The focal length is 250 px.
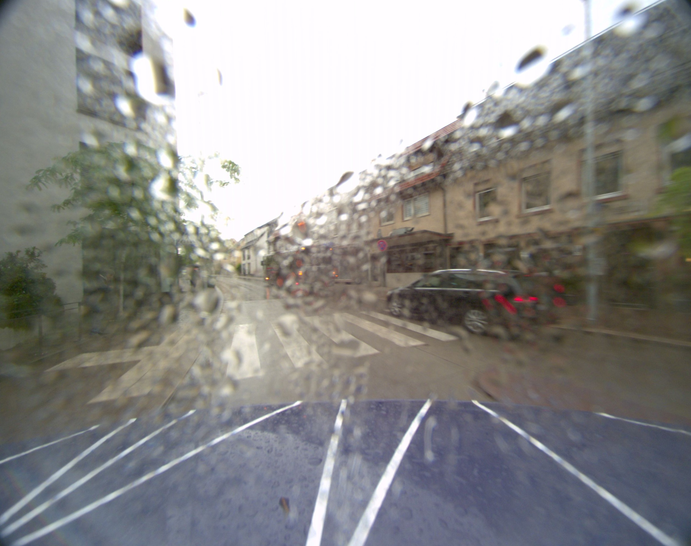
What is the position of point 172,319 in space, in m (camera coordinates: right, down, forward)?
(-6.05, 1.60, 8.85)

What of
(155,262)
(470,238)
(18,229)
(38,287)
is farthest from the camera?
(470,238)

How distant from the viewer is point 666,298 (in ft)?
24.8

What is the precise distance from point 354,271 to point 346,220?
15.4 ft

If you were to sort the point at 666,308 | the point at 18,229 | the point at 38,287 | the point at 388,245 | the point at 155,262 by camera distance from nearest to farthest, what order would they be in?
the point at 38,287
the point at 666,308
the point at 18,229
the point at 155,262
the point at 388,245

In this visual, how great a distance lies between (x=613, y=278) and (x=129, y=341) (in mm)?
16537

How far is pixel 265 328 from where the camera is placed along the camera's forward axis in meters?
7.35

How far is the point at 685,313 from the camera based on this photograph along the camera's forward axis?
7116mm

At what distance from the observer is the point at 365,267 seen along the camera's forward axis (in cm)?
1994

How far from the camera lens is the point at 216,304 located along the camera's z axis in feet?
41.1

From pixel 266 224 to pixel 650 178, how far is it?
149ft

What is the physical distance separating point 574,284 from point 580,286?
0.52ft

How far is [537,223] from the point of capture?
405 inches

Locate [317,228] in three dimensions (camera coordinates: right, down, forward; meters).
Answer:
(-2.89, -4.54, 26.14)

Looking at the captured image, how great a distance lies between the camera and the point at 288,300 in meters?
13.4

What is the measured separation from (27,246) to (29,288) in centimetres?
449

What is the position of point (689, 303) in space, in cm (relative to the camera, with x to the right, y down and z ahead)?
(959, 85, 710)

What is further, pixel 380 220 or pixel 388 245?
pixel 380 220

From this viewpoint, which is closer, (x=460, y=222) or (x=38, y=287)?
(x=38, y=287)

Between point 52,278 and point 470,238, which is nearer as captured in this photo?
point 52,278

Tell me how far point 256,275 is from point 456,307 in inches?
1724

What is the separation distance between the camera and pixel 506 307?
5.09 meters

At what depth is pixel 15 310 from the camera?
17.8ft
